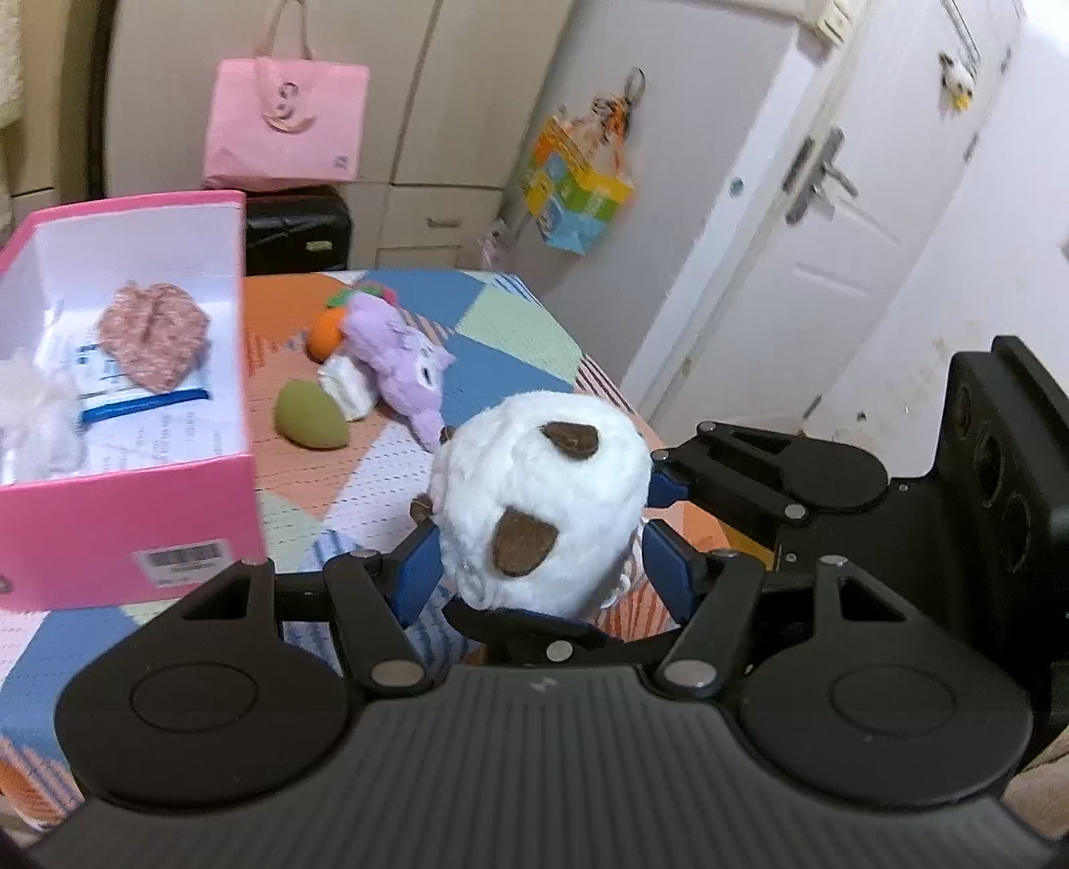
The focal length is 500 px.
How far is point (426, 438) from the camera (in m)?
0.348
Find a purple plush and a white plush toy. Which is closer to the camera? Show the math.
Purple plush: at (402, 357), depth: about 33.5 cm
White plush toy: at (540, 486), depth: about 14.2 cm
Comparison: 14.2 < 33.5
Answer: white plush toy
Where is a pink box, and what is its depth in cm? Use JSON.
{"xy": [150, 529], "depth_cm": 16.2}
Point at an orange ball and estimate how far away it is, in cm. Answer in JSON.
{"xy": [325, 336], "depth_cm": 36.0}
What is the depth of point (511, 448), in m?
0.148
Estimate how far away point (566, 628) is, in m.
0.131
